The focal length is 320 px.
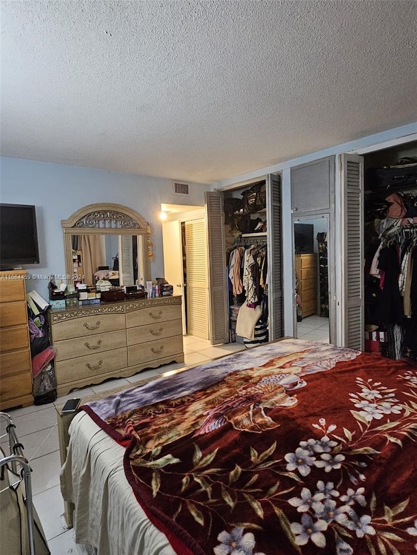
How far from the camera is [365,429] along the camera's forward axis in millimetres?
1235

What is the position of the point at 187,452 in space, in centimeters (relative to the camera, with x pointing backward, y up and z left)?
(-112, -62, 7)

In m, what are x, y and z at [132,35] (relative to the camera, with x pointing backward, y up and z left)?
(-1.55, 1.18, 0.37)

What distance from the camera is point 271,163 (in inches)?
155

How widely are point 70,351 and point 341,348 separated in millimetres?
2576

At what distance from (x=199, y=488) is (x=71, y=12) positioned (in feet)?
6.37

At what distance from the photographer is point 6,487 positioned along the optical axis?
1.03 m

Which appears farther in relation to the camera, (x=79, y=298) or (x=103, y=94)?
(x=79, y=298)

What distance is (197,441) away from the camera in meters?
1.18

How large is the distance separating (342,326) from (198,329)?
2.61 m

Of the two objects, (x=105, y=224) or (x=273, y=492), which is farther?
(x=105, y=224)

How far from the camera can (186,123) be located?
262 centimetres

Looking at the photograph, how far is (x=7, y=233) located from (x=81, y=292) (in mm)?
945

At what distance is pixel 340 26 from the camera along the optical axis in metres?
1.55

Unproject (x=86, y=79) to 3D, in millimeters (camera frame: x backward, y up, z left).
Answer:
(-1921, 1201, 740)

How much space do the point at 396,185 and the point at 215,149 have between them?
6.33 feet

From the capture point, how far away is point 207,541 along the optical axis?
0.80 m

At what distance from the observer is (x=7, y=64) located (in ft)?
5.72

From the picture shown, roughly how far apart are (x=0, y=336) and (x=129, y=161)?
7.24 ft

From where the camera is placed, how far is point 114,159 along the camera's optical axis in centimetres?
349

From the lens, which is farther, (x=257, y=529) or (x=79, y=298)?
(x=79, y=298)

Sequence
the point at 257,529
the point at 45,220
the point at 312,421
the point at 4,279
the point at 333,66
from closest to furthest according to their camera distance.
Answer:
the point at 257,529 < the point at 312,421 < the point at 333,66 < the point at 4,279 < the point at 45,220

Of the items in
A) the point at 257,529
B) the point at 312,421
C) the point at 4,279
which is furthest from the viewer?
the point at 4,279
